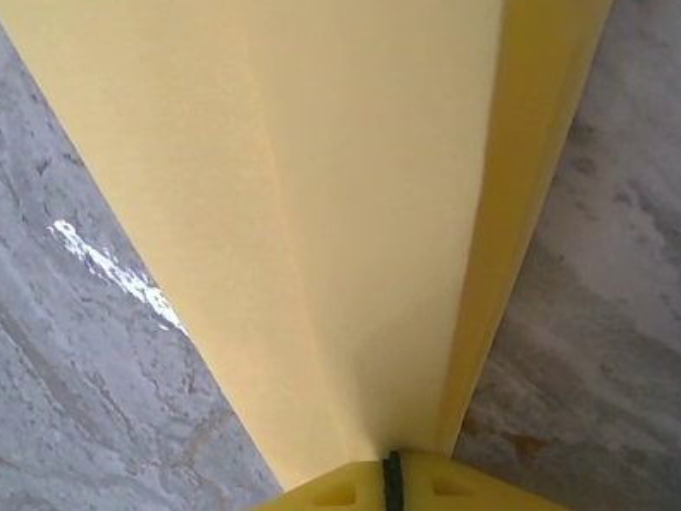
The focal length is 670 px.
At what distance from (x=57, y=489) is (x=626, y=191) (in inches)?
4.87

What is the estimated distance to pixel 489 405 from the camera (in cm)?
8.3

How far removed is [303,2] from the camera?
0.075m

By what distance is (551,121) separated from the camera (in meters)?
0.065

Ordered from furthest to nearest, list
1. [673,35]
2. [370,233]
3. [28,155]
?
[28,155], [370,233], [673,35]

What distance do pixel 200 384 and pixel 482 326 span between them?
0.160 ft

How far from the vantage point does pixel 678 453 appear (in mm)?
74

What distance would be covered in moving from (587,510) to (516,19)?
0.060 m

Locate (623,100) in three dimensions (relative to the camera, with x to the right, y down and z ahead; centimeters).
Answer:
(2.7, -1.5, 6.2)

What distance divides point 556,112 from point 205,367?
65 mm

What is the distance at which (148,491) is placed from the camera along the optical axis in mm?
124

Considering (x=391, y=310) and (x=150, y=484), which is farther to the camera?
(x=150, y=484)

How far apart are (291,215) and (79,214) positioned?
38mm

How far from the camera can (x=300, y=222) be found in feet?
0.278

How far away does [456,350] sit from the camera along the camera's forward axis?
81mm

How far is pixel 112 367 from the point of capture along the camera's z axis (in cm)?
11.5

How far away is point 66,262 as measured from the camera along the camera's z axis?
0.359ft

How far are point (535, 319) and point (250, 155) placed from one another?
0.131 feet

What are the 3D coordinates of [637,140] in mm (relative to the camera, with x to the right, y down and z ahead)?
(29, -11, 63)

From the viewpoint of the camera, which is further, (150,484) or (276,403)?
(150,484)

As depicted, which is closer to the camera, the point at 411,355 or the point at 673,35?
the point at 673,35

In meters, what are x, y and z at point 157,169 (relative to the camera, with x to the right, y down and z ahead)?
(-0.025, -0.012, 0.093)

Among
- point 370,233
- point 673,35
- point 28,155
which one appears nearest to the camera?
point 673,35
